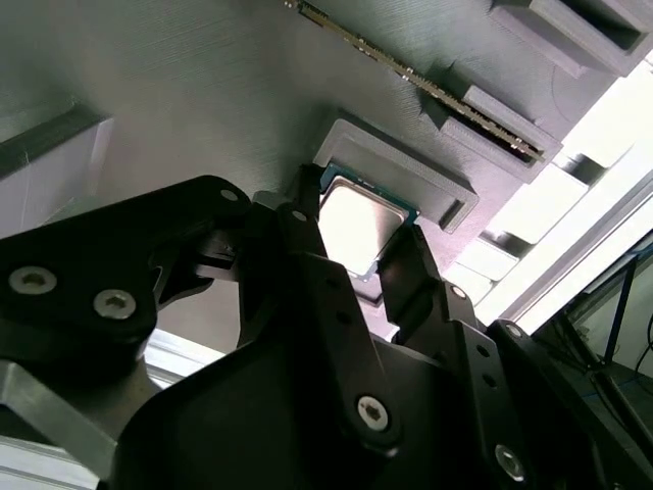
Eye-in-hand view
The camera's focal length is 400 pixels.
Which is at less depth: the point at (x=642, y=362) or the point at (x=474, y=417)?
point at (x=474, y=417)
Which is at less depth: the point at (x=92, y=199) or the point at (x=91, y=87)?
point at (x=91, y=87)
Which is at less depth: the point at (x=594, y=329) or the point at (x=156, y=214)?
point at (x=156, y=214)
Determine the distance from the point at (x=594, y=329) to the point at (x=156, y=214). Answer in mm.
1345
Report the depth value at the point at (x=576, y=354). Answer in mm.
997
